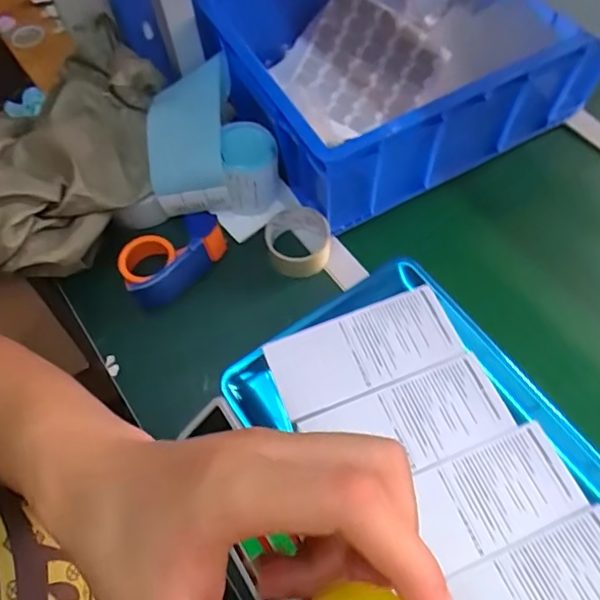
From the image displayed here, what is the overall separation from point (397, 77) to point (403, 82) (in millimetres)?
12

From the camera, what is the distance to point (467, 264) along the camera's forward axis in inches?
38.43

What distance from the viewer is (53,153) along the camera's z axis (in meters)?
0.684

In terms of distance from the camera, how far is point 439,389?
1.372 ft

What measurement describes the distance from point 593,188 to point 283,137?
575mm

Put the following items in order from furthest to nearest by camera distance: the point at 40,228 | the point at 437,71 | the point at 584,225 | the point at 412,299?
the point at 584,225, the point at 437,71, the point at 40,228, the point at 412,299

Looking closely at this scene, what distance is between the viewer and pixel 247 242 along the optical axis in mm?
682

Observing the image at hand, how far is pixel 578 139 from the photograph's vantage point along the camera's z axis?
80.4 cm

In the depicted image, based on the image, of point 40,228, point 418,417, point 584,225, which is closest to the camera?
point 418,417

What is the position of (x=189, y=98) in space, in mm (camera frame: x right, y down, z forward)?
(-156, -285, 717)

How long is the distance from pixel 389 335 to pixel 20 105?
0.728m

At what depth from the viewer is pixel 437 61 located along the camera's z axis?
740mm

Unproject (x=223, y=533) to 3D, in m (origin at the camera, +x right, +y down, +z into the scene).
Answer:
(-0.022, 0.066, 0.143)

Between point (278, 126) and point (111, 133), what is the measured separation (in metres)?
0.285

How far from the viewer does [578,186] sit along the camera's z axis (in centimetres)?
86.0

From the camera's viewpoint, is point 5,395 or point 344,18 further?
point 344,18

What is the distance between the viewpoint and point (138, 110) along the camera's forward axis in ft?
2.388

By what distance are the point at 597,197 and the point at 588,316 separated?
269 mm

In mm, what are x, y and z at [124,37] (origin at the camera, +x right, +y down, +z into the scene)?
(-290, -433, 833)

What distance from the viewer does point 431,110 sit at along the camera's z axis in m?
0.581

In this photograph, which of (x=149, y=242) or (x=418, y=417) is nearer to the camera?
(x=418, y=417)

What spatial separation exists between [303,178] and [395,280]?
0.232 m
